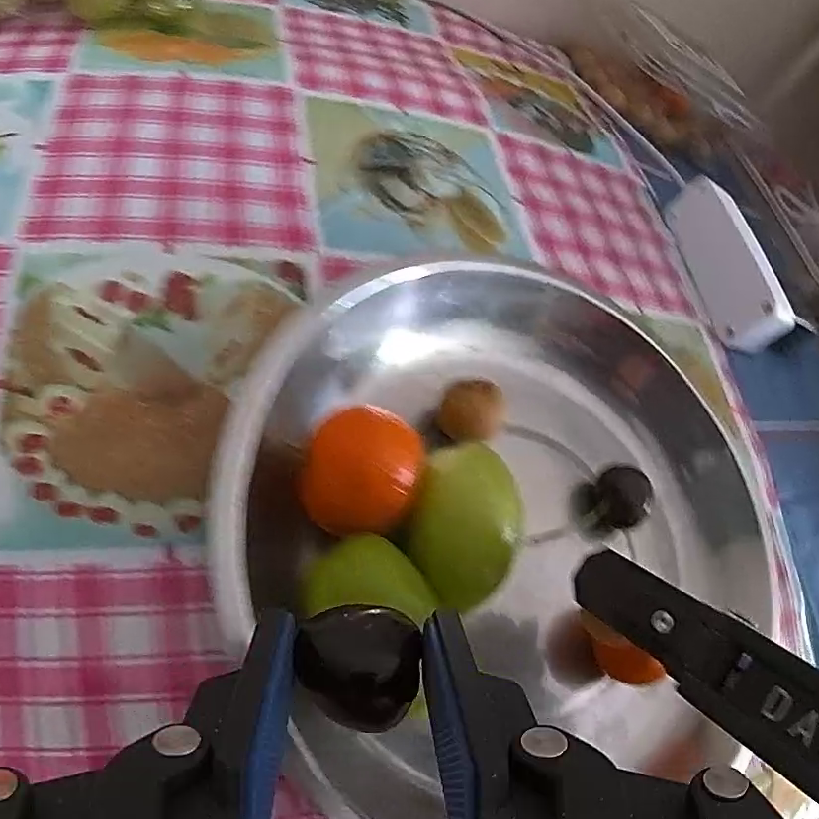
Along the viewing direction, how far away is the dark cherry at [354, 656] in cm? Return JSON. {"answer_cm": 11.1}
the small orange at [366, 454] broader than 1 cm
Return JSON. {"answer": true}
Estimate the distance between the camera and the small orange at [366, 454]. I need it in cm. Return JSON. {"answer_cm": 17.5}
